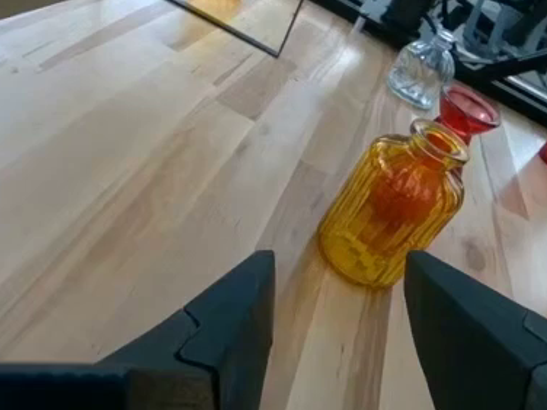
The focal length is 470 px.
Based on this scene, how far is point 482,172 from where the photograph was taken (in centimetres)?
47.0

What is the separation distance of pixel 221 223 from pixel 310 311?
0.073m

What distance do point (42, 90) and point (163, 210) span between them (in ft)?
0.386

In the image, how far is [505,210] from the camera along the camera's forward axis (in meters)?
0.427

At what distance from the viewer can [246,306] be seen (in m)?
0.077

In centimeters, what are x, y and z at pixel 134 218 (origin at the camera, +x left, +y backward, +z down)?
(7.3, -25.6, 0.7)

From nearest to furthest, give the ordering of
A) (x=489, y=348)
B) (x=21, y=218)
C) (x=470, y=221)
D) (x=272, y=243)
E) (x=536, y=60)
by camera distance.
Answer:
1. (x=489, y=348)
2. (x=21, y=218)
3. (x=272, y=243)
4. (x=470, y=221)
5. (x=536, y=60)

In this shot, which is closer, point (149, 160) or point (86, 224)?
point (86, 224)

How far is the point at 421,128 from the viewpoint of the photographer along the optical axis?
0.249m

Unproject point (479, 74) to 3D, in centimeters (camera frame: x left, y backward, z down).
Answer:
(-30.1, -66.3, -19.1)

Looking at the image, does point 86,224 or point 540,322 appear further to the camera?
point 86,224

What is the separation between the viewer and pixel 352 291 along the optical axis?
0.277 meters

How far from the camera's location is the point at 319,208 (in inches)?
12.68

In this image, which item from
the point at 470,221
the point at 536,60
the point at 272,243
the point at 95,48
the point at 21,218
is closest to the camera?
the point at 21,218

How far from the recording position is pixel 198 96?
0.369 meters

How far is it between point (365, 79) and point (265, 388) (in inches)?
16.00

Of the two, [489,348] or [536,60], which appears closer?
[489,348]

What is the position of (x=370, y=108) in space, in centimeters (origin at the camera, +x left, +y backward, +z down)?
(-10.0, -47.7, -10.0)

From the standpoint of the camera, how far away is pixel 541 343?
62mm

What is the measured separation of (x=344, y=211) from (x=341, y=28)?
43.9 cm

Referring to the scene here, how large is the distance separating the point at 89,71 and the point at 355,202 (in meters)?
0.212

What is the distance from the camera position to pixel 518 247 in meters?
0.387

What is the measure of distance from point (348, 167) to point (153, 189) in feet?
0.536
